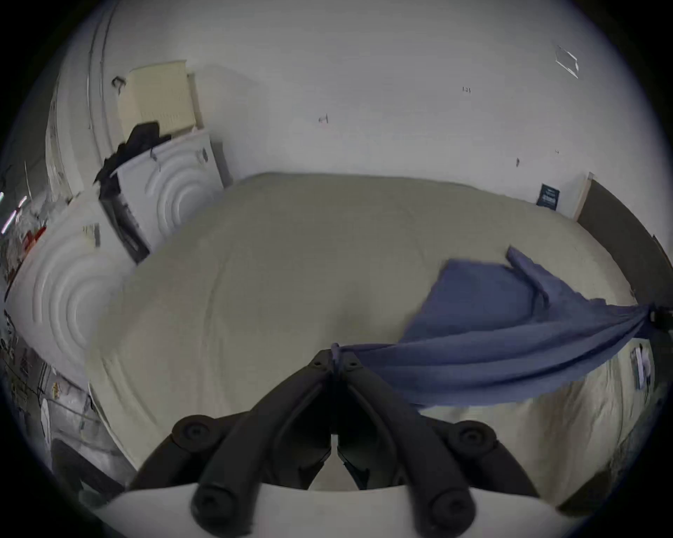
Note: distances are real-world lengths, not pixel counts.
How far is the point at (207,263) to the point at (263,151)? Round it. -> Roughly 31 inches
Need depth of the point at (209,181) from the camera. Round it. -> Roughly 33 inches
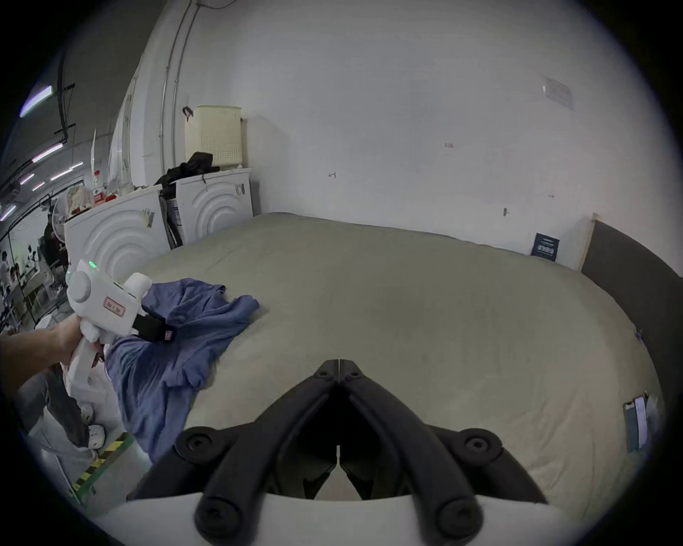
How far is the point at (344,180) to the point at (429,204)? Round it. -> Roughly 20 inches
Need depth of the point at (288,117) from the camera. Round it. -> Roughly 40 inches
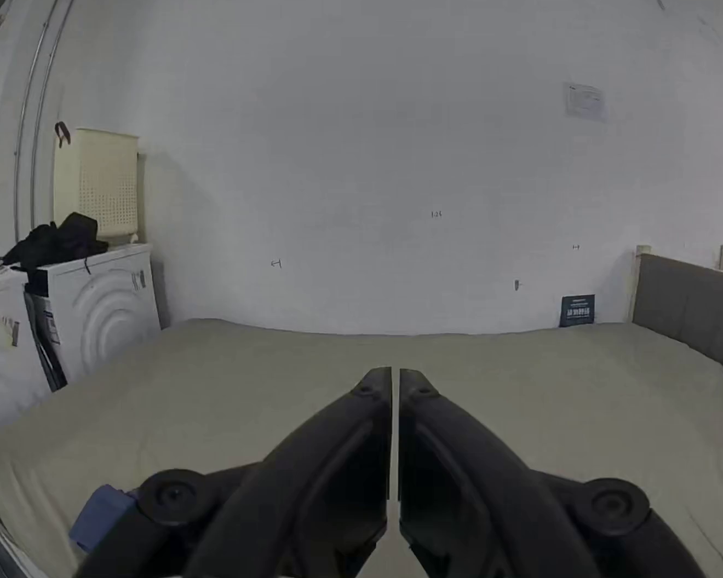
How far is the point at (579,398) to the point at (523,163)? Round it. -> Roughly 35 inches
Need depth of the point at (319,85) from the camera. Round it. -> Roughly 41 inches
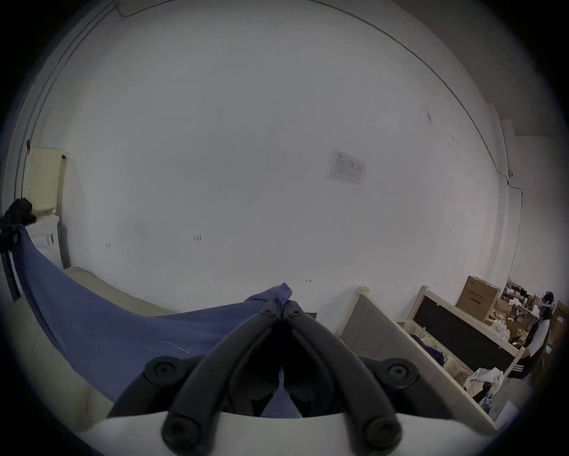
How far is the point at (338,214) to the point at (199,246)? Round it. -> Roughly 28 inches
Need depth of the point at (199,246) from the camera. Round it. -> Roughly 29 inches
